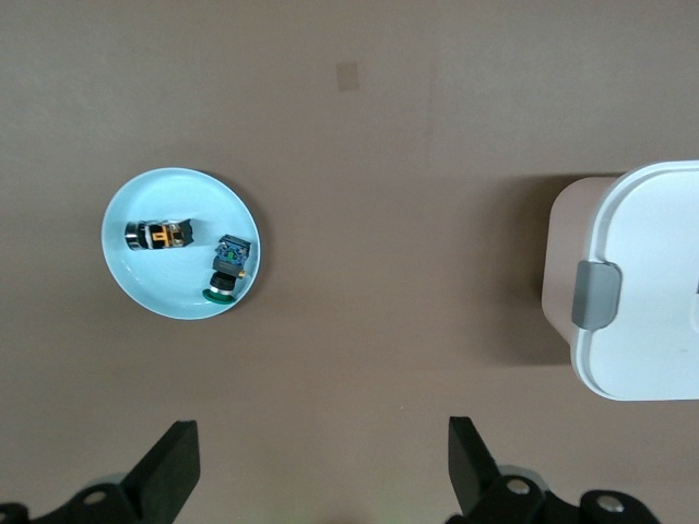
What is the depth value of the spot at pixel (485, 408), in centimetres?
It's roughly 60 centimetres from the lens.
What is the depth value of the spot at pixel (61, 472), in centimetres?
It's roughly 60 centimetres from the lens.
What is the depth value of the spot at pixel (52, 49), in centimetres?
It's roughly 46 centimetres from the lens.
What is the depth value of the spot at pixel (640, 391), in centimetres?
It's roughly 41 centimetres from the lens.
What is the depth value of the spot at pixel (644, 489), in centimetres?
It's roughly 64 centimetres from the lens.
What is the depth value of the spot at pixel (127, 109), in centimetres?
It's roughly 47 centimetres from the lens.
